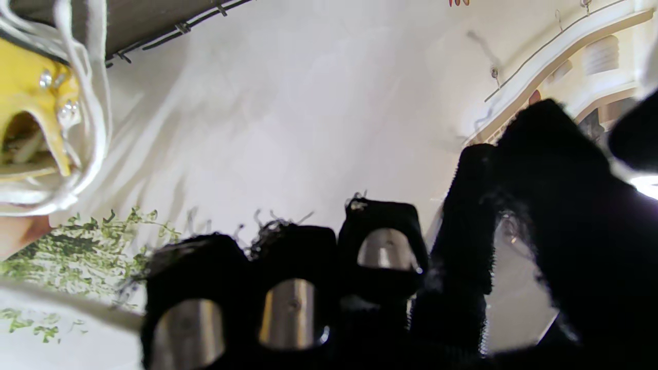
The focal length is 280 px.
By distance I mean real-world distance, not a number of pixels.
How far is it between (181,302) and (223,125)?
1.063 feet

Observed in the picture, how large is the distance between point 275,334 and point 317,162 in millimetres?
361

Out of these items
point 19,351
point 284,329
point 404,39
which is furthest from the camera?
point 404,39

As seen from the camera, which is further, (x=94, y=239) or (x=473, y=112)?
(x=473, y=112)

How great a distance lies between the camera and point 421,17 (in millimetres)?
427

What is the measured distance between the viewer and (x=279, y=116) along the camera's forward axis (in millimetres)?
384

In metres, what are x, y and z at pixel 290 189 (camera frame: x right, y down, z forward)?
(-0.051, 0.000, 0.402)

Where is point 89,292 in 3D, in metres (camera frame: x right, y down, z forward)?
(-0.271, 0.118, 0.316)

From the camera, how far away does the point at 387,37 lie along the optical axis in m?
0.41

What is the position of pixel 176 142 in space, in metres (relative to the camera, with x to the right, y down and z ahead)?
(-0.179, -0.057, 0.333)

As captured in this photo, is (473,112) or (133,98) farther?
(473,112)

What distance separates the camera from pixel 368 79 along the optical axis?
1.386ft

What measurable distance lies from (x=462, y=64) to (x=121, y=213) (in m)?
0.54

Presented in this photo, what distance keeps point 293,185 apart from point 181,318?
343mm

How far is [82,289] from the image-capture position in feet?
1.02

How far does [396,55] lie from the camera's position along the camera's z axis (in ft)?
1.41

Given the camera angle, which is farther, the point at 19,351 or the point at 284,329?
the point at 19,351

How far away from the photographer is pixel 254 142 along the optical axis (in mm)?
374

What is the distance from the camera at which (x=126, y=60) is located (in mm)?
296

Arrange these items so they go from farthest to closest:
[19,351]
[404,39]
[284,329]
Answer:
[404,39]
[19,351]
[284,329]

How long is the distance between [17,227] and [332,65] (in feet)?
1.32

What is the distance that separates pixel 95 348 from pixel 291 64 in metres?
0.41

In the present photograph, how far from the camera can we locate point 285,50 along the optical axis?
0.36 metres
